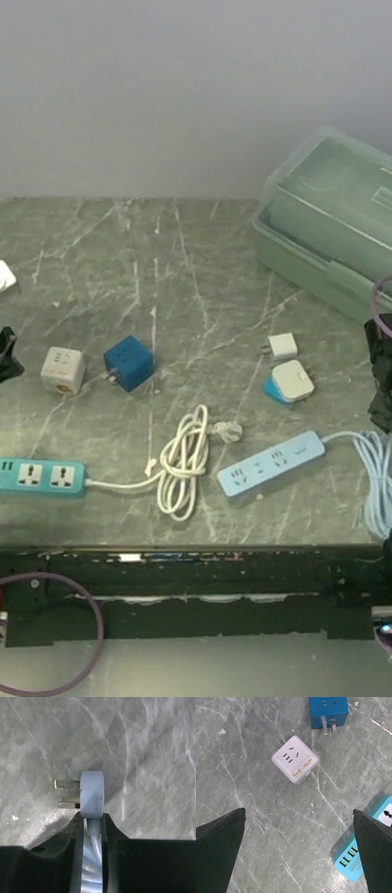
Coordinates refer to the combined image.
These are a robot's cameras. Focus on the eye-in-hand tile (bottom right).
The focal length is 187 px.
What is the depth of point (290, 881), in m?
0.35
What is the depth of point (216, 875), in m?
0.10
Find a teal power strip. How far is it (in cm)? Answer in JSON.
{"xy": [349, 863], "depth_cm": 31.3}
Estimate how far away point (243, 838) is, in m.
0.35
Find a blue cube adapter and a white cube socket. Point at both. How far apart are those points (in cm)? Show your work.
Blue cube adapter: pixel (327, 705), depth ≈ 28.8 cm
White cube socket: pixel (295, 759), depth ≈ 29.1 cm
Gap across the image ≈ 9.7 cm
Depth gap = 29.1 − 28.8 = 0.3 cm
Total distance = √(gap across the image² + depth gap²) = √(9.7² + 0.3²) = 9.7 cm
